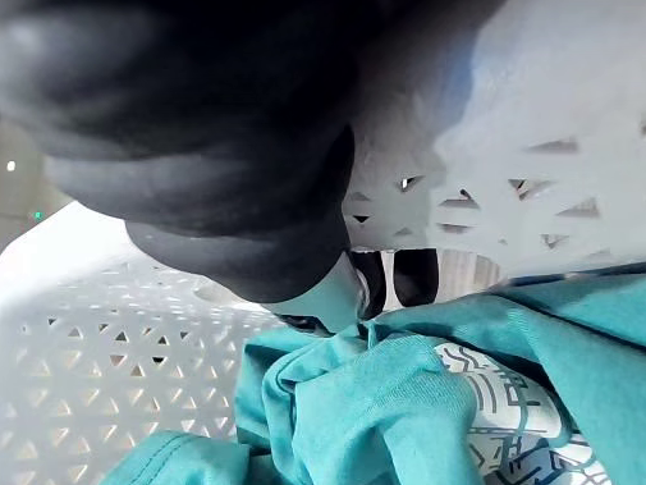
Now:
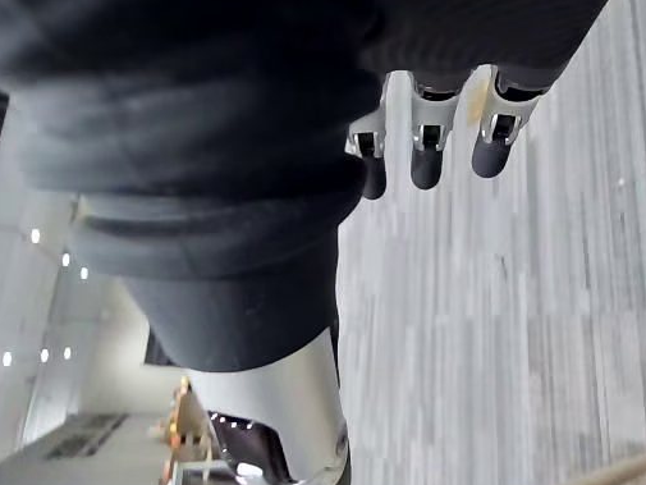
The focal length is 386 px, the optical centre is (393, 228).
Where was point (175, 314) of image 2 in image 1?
on the gripper
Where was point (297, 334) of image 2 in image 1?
on the gripper
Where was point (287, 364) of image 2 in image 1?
on the gripper
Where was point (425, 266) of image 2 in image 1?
hidden
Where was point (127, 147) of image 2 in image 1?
moved
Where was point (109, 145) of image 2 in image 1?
moved
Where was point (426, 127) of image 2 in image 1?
moved
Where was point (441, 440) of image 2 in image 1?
hidden
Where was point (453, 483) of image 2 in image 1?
hidden
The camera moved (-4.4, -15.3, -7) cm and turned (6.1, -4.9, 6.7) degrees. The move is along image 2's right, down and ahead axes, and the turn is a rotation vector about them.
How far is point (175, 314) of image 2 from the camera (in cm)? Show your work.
Same point in image 1: it moves with the camera, so can't triangulate
Estimated depth: about 5.8 cm
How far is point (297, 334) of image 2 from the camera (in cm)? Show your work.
Same point in image 1: it moves with the camera, so can't triangulate
Estimated depth: about 6.7 cm
